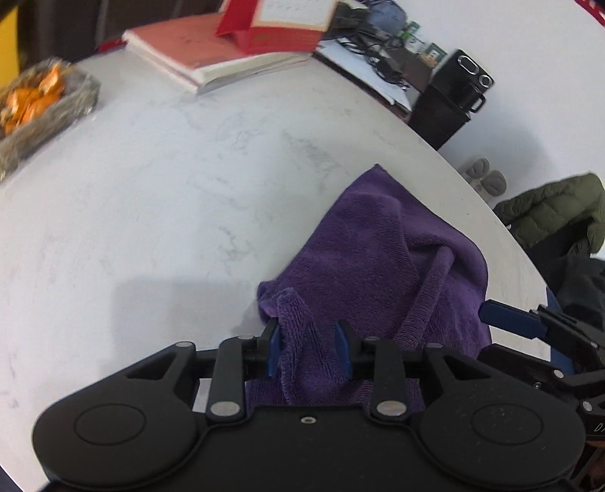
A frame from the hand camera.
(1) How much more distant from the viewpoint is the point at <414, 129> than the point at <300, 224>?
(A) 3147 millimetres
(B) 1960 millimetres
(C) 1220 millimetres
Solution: (C)
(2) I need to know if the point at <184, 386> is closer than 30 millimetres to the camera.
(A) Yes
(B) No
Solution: (B)
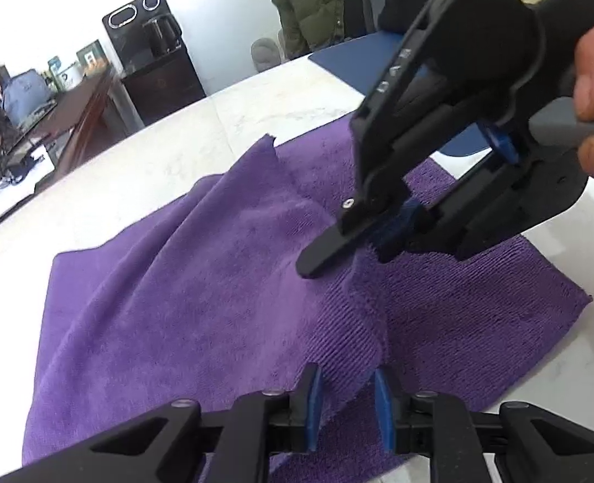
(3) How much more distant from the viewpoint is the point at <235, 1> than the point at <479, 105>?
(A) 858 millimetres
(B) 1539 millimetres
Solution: (B)
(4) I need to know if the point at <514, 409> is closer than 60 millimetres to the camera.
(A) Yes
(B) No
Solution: (B)
